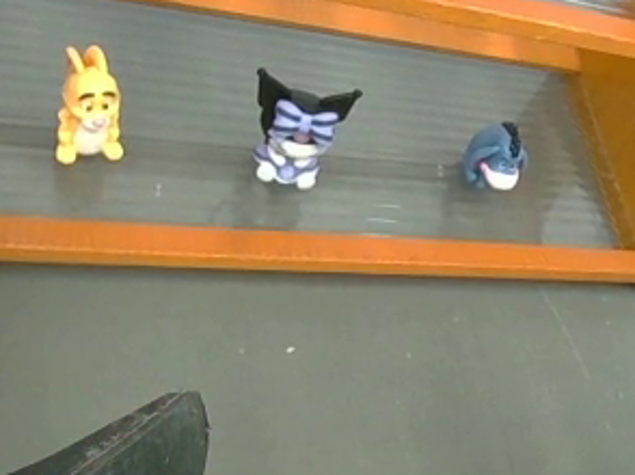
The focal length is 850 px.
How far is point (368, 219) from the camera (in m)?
0.46
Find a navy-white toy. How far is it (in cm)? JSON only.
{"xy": [497, 158], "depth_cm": 47.2}
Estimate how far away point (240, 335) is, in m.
0.41
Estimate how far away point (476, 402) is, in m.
0.45
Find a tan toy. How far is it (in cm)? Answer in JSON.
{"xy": [89, 117], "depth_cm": 37.6}
